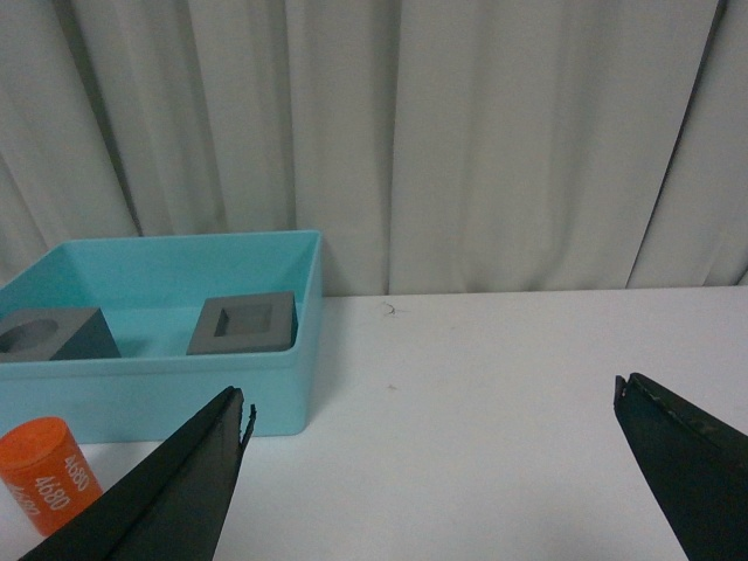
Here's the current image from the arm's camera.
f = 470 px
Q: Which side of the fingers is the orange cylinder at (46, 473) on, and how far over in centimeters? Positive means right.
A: -23
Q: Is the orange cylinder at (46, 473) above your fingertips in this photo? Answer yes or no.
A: No
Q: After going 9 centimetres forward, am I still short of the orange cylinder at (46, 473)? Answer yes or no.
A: Yes
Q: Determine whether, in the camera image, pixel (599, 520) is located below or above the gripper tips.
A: Below
